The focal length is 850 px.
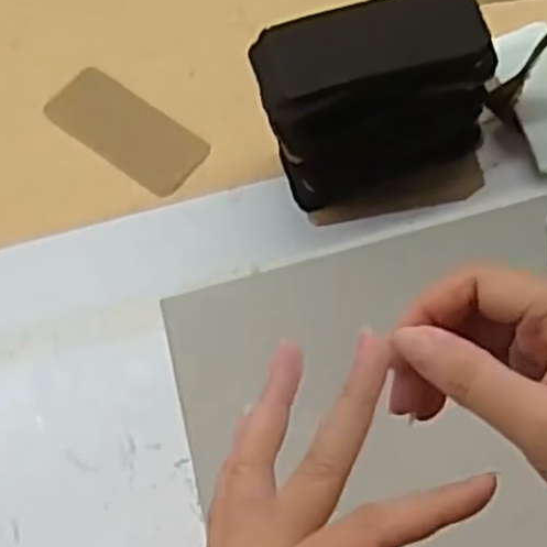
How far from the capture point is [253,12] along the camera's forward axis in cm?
88.3

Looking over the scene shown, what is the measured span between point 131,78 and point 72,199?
13.7cm

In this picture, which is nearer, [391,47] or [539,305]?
[539,305]

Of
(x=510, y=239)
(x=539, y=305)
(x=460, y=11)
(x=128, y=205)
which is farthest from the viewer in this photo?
(x=128, y=205)

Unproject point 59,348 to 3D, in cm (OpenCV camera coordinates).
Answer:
(-18.3, 6.4, 75.8)

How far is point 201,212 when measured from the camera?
79.4 centimetres

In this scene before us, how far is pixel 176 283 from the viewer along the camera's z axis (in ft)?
2.536

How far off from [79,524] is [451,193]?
42.7 cm

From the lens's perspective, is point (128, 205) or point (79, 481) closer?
point (79, 481)

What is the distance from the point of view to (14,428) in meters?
0.735

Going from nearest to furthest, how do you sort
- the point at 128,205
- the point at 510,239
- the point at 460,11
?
the point at 460,11 → the point at 510,239 → the point at 128,205

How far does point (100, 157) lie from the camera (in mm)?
831

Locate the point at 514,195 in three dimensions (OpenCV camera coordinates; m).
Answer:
(0.217, -0.070, 0.751)

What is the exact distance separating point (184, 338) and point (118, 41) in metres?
0.333

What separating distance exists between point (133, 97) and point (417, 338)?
0.601 m

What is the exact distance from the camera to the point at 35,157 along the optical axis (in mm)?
839

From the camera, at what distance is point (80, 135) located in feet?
2.766

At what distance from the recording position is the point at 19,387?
74.8cm

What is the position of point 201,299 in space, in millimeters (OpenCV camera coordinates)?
(-62, 23, 761)

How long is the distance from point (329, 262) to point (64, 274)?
241 millimetres

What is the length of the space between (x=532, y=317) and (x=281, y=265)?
47.2 cm

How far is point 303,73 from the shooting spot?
0.670 m

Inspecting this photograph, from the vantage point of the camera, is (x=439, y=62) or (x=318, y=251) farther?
(x=318, y=251)
